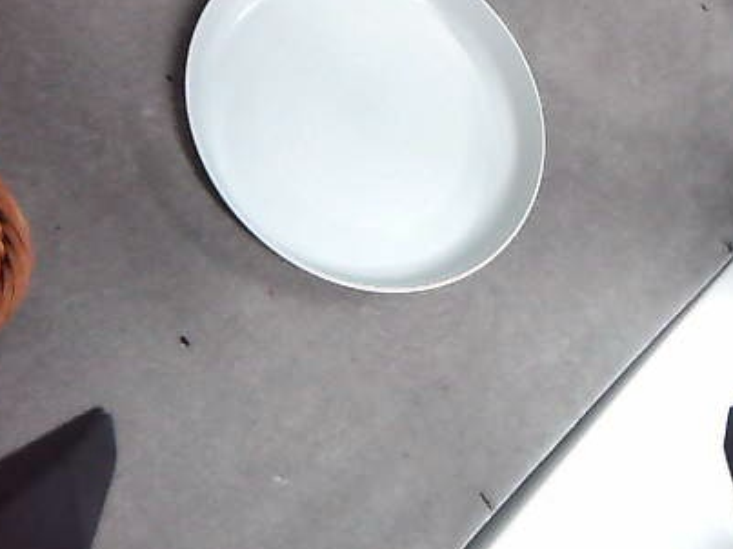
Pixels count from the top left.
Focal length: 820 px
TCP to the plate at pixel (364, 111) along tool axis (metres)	0.310
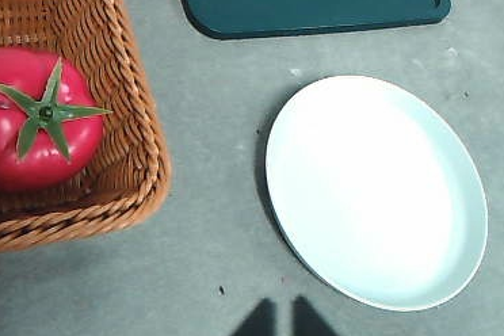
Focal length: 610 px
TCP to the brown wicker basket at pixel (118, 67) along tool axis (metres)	0.257
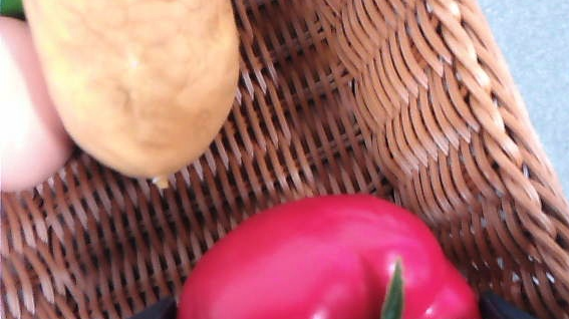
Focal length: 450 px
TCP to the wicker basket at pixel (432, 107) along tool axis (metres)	0.038
